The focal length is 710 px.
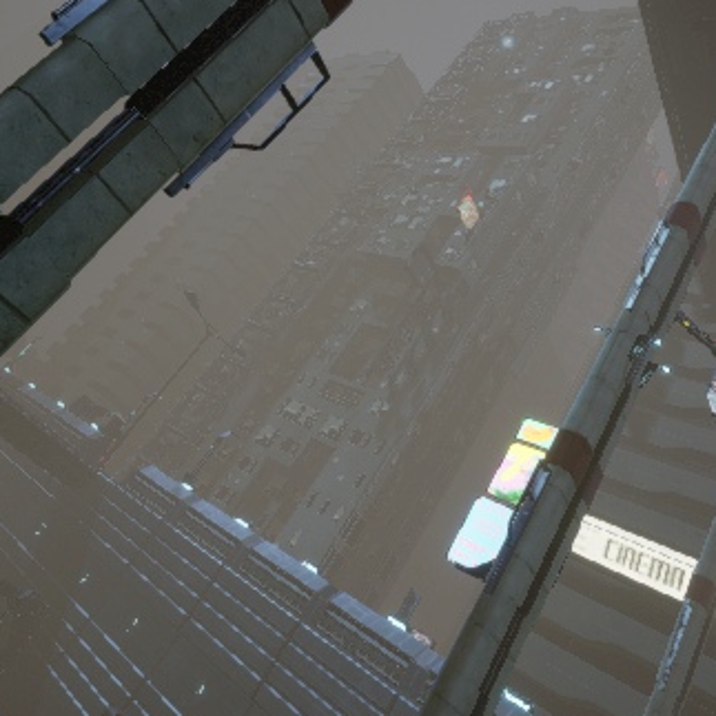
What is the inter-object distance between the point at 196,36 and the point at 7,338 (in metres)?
4.37

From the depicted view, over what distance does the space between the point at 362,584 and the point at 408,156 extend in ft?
143

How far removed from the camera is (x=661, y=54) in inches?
1288

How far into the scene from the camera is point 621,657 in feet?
134

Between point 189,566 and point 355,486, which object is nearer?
point 189,566

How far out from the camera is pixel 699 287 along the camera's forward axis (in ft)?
164

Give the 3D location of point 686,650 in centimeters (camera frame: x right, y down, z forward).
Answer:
(1275, 1096, 3035)

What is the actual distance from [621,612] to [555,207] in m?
39.2

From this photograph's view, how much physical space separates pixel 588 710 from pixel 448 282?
115 ft

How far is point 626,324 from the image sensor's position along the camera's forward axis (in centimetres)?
2107

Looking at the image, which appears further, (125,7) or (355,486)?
(355,486)

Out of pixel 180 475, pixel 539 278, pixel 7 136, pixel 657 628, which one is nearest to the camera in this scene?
pixel 7 136

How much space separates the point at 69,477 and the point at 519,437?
3530 cm

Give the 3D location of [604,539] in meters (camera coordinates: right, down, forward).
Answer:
(13.83, 9.72, 42.69)

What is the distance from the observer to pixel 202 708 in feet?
116

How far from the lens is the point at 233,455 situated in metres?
65.0

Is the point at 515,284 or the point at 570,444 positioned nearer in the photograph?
the point at 570,444

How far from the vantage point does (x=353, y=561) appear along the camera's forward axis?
197ft

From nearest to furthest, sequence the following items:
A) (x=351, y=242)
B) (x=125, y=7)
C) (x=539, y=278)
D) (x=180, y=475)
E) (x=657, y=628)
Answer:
1. (x=125, y=7)
2. (x=657, y=628)
3. (x=180, y=475)
4. (x=539, y=278)
5. (x=351, y=242)

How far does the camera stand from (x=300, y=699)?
109 feet

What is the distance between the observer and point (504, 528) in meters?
20.0

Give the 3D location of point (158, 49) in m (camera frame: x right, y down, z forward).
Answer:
(-2.51, -3.88, 8.30)

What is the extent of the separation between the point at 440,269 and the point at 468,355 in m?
8.06
